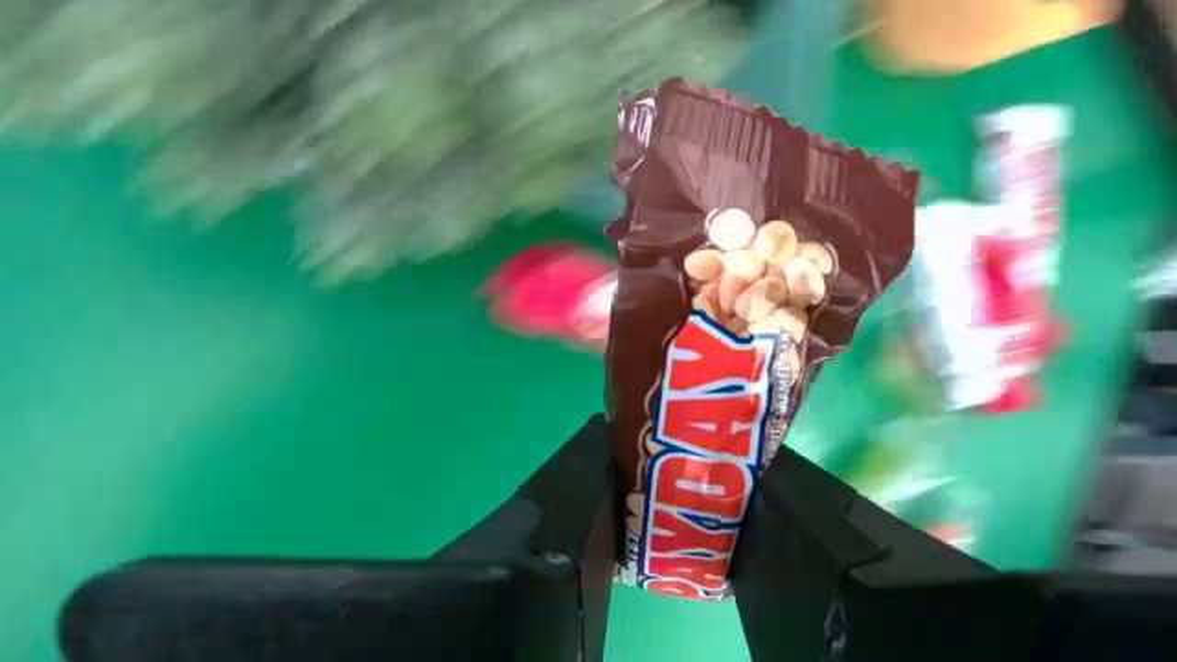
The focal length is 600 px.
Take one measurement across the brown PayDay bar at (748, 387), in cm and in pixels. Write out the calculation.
Real span: about 5.8 cm
Edges: (735, 544), (771, 114)
Span in pixels = sqrt((771 - 735)^2 + (544 - 114)^2) = 432 px
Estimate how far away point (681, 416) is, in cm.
7.6
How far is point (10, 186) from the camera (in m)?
0.150
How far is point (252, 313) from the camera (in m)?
0.170
